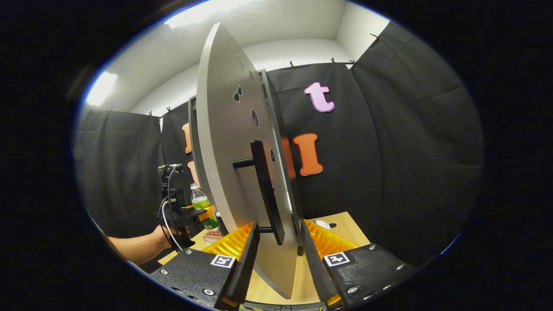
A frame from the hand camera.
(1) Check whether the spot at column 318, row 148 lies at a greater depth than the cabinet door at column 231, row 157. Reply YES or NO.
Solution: YES
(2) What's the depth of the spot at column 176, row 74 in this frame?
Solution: 122.4 centimetres
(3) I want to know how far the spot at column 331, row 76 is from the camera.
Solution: 66.0 centimetres
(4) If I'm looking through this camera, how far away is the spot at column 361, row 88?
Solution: 65.6 centimetres
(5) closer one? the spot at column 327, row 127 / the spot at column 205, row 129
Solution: the spot at column 205, row 129
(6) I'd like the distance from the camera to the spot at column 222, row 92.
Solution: 13.1 centimetres
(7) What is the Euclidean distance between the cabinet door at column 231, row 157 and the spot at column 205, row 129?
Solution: 4.2 centimetres
